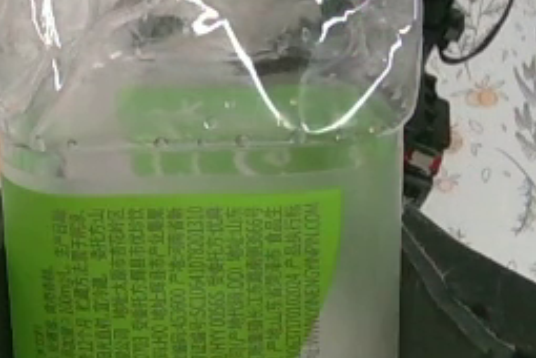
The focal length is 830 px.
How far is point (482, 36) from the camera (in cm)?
50.6
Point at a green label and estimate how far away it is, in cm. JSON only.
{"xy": [207, 106], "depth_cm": 9.1}
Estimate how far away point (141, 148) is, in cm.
9.1
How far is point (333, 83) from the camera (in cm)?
9.5
